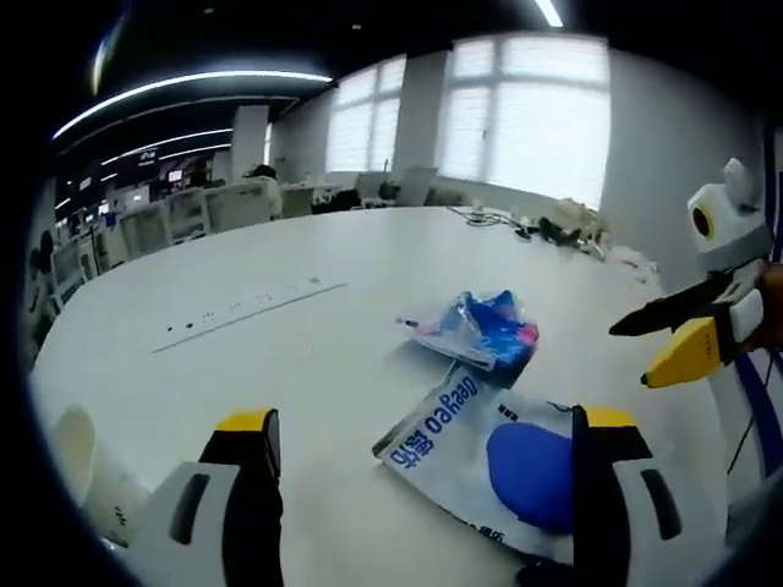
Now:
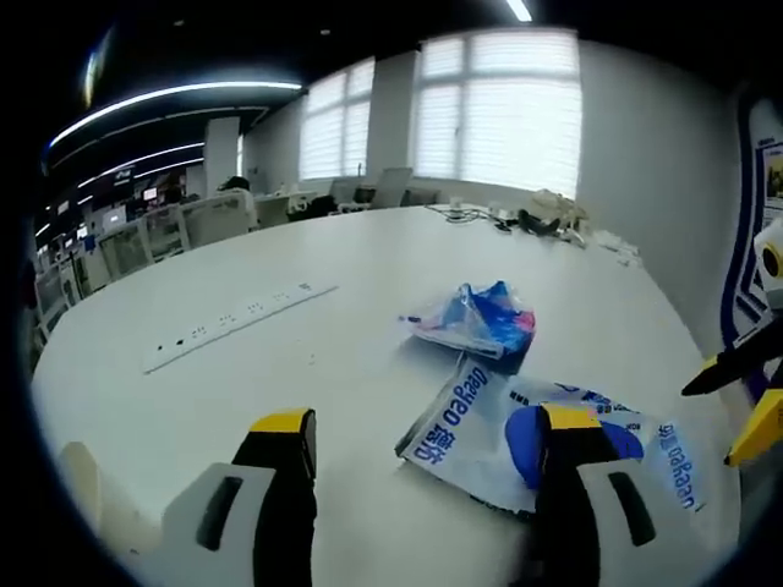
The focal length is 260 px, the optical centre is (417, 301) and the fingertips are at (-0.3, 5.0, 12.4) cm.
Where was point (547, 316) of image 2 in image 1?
[553, 329]
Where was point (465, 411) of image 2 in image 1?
[448, 420]
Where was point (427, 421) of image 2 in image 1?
[408, 425]
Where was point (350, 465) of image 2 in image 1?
[329, 459]
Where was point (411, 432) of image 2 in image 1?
[391, 434]
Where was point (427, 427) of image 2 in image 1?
[407, 432]
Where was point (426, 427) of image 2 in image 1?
[406, 431]
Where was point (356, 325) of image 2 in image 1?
[357, 324]
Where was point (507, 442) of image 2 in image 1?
[486, 455]
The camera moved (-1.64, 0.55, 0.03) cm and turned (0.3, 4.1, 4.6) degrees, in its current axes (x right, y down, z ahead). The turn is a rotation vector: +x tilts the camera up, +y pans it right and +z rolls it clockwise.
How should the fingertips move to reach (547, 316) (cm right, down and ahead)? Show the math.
Match in image 1: (553, 329)
Lens distortion: too large to triangulate
Depth ≈ 32.2 cm
Right of the camera ≈ 17.7 cm
Down from the camera ≈ 2.0 cm
From the fingertips = (right, down, depth) − fingertips = (17.7, 2.0, 32.2) − (-0.3, 5.0, 12.4) = (18.0, -3.0, 19.8) cm
Between the fingers? no
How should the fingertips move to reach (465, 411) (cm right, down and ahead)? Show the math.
Match in image 1: (448, 420)
Lens distortion: small
Without the rotation = (448, 420) rotated by (-0.3, -4.1, -4.6) degrees = (439, 419)
Shift in x = 439 − 465 = -26 px
Pixels from centre = 439 − 417 = 22 px
Depth = (focal length × move right − pixels from centre × move ahead) / shift = (260 × (-1.64) − 22 × 0.03) / (-26) = (-426.4 − 0.66) / (-26) = -427.06 / (-26) = 16.4 cm
Right of the camera ≈ 3.3 cm
Down from the camera ≈ 7.5 cm
From the fingertips = (right, down, depth) − fingertips = (3.3, 7.5, 16.4) − (-0.3, 5.0, 12.4) = (3.6, 2.5, 4.0) cm
Between the fingers? no
